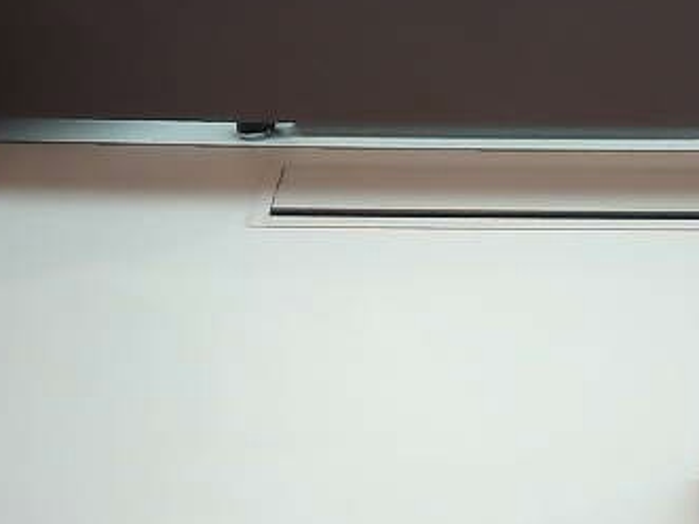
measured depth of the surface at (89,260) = 52.6 cm
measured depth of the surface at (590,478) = 34.6 cm
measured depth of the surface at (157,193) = 62.0 cm
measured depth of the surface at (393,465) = 35.7 cm
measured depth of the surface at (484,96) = 69.6 cm
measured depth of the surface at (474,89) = 69.4 cm
